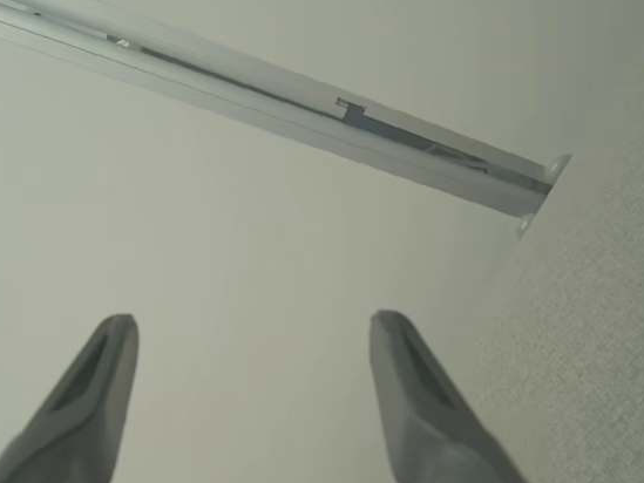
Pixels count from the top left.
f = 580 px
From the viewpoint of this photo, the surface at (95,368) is 89 mm away.
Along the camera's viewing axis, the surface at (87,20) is 507 mm out.
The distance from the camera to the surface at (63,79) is 590 mm.
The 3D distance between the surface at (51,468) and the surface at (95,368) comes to 20 mm.
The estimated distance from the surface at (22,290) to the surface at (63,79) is 282 mm.
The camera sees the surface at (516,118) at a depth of 696 mm.
